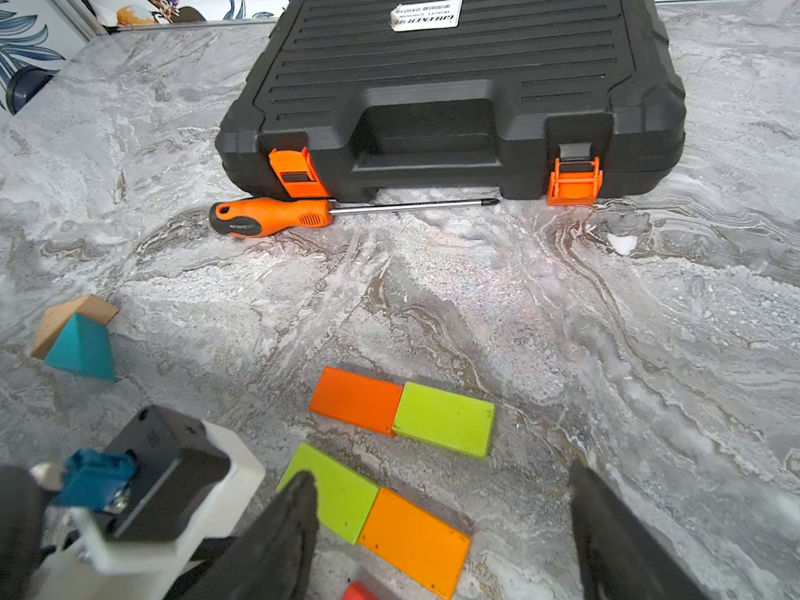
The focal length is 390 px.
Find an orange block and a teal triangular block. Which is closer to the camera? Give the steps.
Orange block: pixel (403, 535), depth ≈ 21.6 cm
Teal triangular block: pixel (81, 348), depth ≈ 30.3 cm
Compare the depths: 21.6 < 30.3
Closer: orange block
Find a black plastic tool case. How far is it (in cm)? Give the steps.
Position in the image: (446, 105)
Opposite edges: (249, 72), (671, 64)
Size in the image = √((671 - 249)² + (72 - 64)²) = 422 px
Actual size ≈ 35.1 cm
Distance = focal length · actual size / size in the image = 390 · 35.1 / 422 = 32.4 cm
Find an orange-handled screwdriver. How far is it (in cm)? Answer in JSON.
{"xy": [250, 218], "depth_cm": 33.5}
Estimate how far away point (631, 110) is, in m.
0.257
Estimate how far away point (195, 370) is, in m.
0.302
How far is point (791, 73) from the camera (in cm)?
36.7
